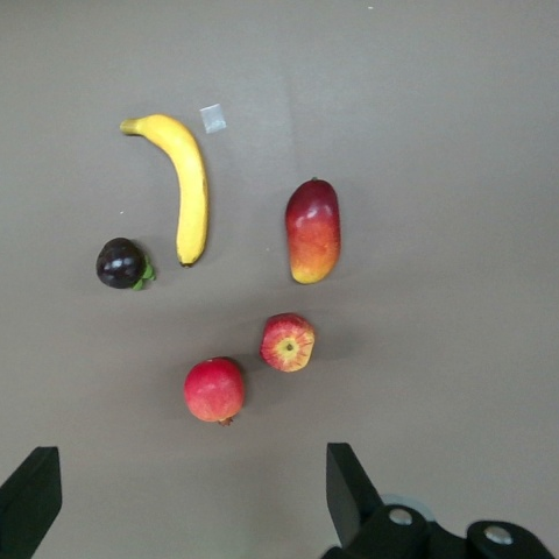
Q: Pulling a string tight with the apple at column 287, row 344 as the anchor and the banana as the far end, which way does it stretch in the image, left or right?
A: left
Q: With respect to the apple, does a leftward slide of the gripper in the camera image move it toward it or away from it?
A: away from it
Q: Suppose the gripper picks items starting from the bottom of the frame and working up. Which of the banana or the red fruit at column 214, row 387 does it pick first?
A: the red fruit
Q: Which image half, right or left, should the arm drop a lid in so it is on the other side from the banana?
A: right
